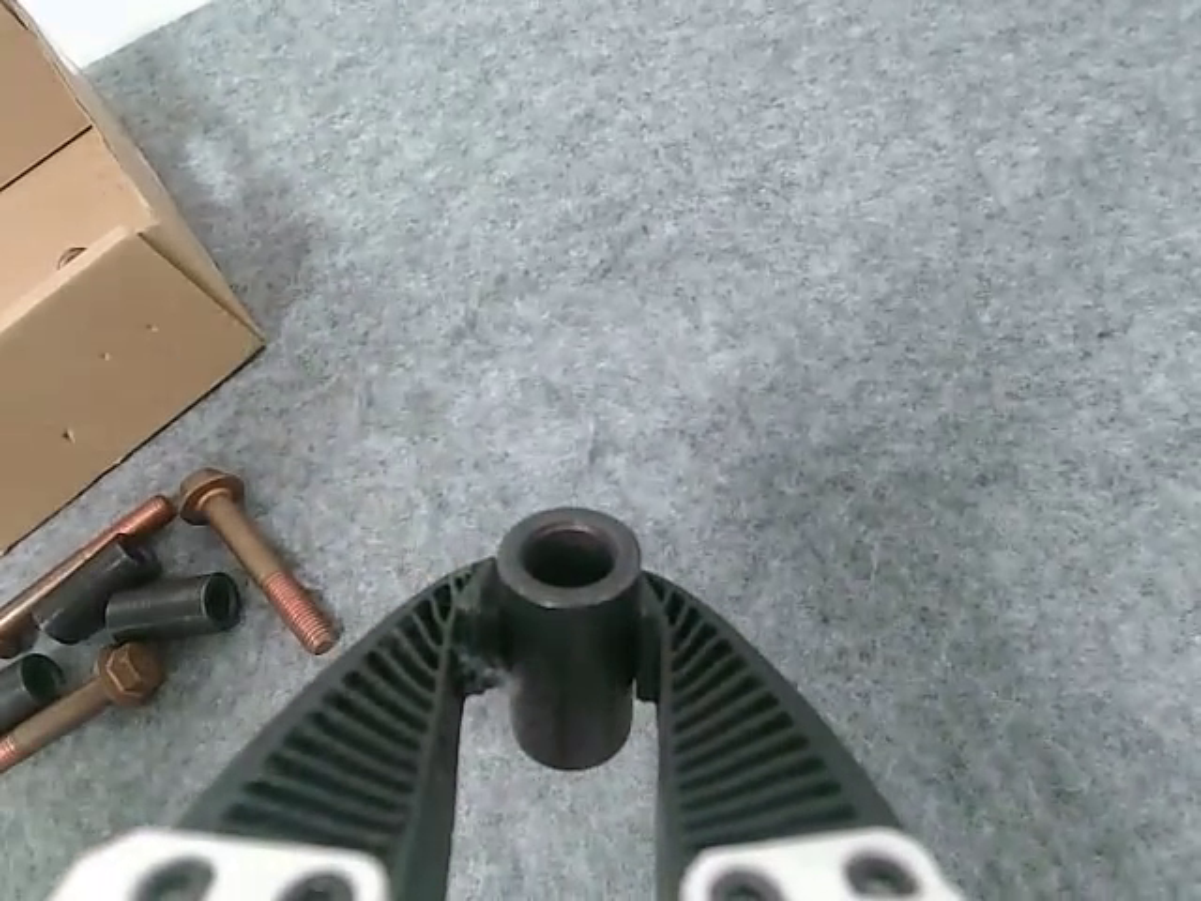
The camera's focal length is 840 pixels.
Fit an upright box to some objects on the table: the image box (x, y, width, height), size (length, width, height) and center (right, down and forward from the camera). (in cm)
1. copper bolt: [178, 469, 158, 186], [7.2, 1.9, 1.7], [-10.3, 3.3, 26.5] cm

